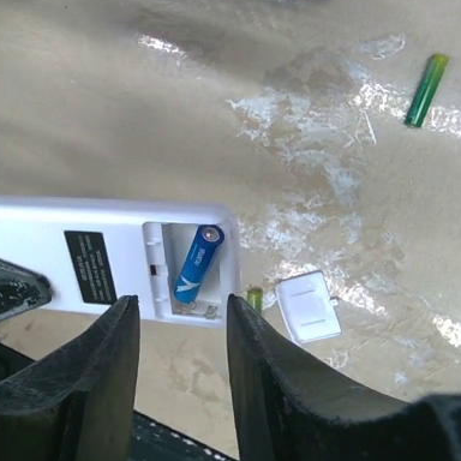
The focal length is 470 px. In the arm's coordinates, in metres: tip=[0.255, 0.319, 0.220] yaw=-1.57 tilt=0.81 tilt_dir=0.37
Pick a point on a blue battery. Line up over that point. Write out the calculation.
Blue battery: at (209, 235)
Spot straight below the gripper: (218, 281)
Offset right in the image ≈ 0.000 m
Offset up in the image ≈ 0.019 m
Image right, in the arm's axes = (cos(yaw), sin(yaw)) = (cos(-1.57), sin(-1.57)) = (0.001, -1.000)
Image up, in the arm's axes = (-sin(yaw), cos(yaw)) = (1.000, 0.001)
Move = offset right × image right + offset up × image up = 0.000 × (0.001, -1.000) + 0.019 × (1.000, 0.001) = (0.019, 0.000) m
Goal = tip + move = (0.255, 0.319) + (0.019, 0.000) = (0.274, 0.319) m
Length of the move = √(0.019² + 0.000²) = 0.019 m
Lined up before moving (within 0.02 m)? 0.019 < 0.02, so yes
